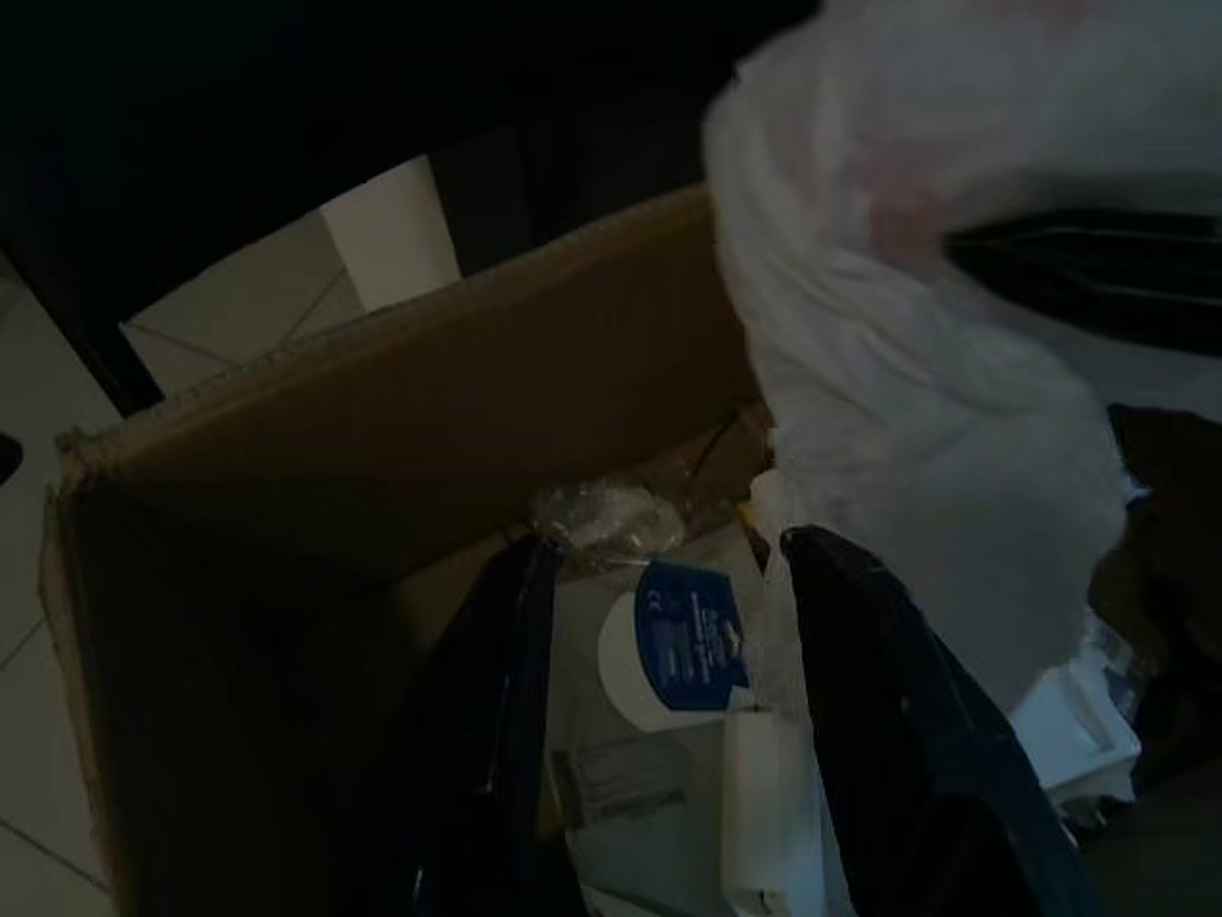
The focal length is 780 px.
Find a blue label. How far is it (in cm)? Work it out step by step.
Location: (690, 631)
Endpoints: (681, 567), (697, 709)
Apparent size = √((697 − 681)² + (709 − 567)²) = 143 px
Real size ≈ 6.5 cm
Depth = focal length × real size / apparent size = 780 × 6.5 / 143 = 35.5 cm
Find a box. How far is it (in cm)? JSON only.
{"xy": [270, 543], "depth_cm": 32.3}
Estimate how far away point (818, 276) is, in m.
0.173
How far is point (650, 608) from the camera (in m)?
0.353
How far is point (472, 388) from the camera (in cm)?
31.9
